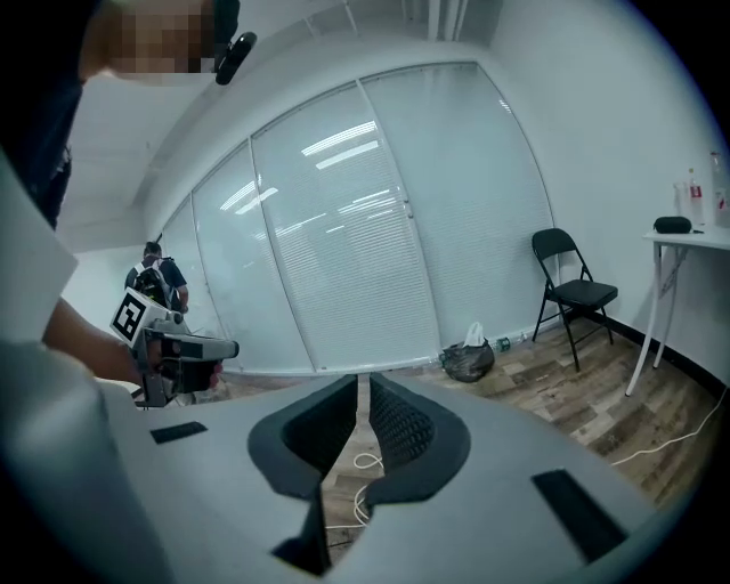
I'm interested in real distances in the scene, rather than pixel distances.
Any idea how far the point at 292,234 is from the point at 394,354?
Roughly 1.23 m.
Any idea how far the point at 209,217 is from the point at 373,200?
Roughly 1.76 m.
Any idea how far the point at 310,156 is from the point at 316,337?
Roughly 1.45 m.
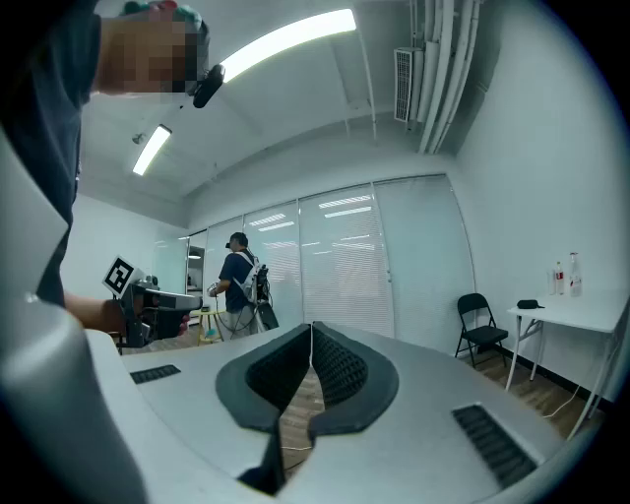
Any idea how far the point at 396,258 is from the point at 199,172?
Roughly 3.90 m.
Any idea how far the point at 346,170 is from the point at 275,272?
Roughly 1.82 m.
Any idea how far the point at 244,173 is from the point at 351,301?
Roughly 3.08 m.
